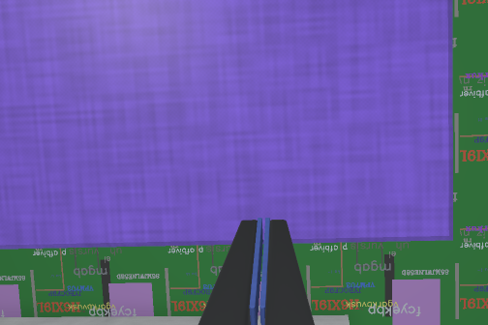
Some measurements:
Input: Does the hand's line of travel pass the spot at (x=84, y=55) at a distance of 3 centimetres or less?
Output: nope
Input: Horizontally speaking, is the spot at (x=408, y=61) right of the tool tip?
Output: yep
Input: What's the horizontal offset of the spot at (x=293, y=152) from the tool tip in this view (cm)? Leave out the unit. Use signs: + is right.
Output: 0.9
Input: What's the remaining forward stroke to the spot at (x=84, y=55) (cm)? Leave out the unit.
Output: 4.0
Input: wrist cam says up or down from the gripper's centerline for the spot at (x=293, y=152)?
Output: up
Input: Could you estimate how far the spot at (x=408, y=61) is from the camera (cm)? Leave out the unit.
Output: 13.0
